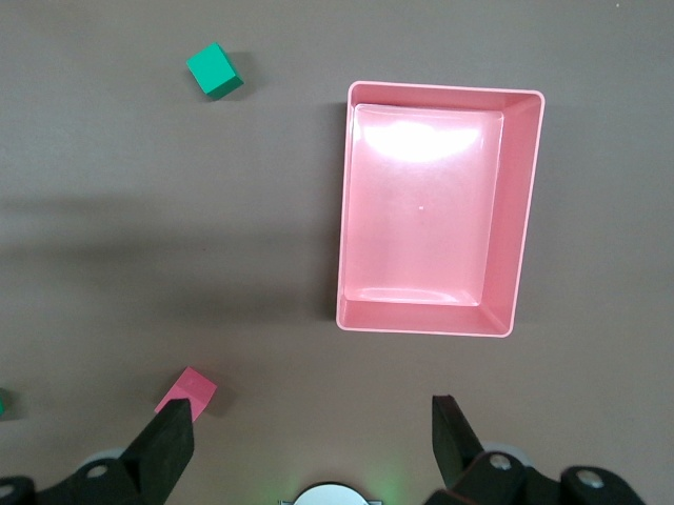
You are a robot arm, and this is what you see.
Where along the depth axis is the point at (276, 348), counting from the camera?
26.2 in.
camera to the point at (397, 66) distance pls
22.9 in.
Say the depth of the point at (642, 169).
23.9 in.
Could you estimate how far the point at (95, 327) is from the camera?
26.0 in.
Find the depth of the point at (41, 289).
25.5 in.
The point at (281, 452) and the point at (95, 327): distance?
14.8 in.
